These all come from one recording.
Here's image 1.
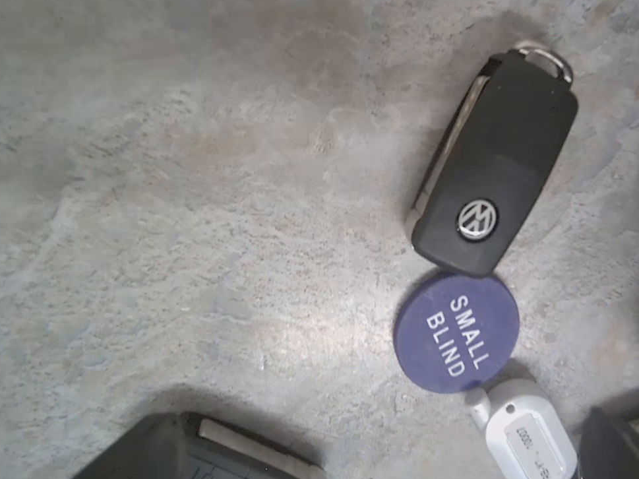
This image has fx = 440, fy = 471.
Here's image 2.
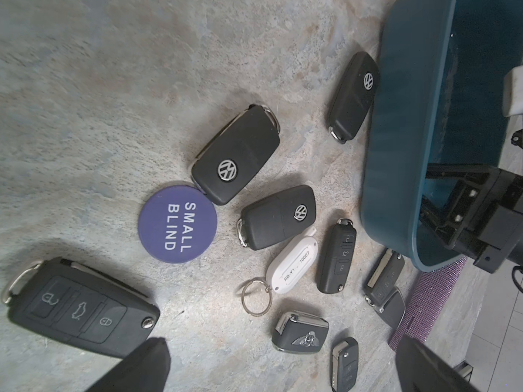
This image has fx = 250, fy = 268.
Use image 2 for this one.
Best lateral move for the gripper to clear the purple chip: right.
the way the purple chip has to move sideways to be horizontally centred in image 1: left.
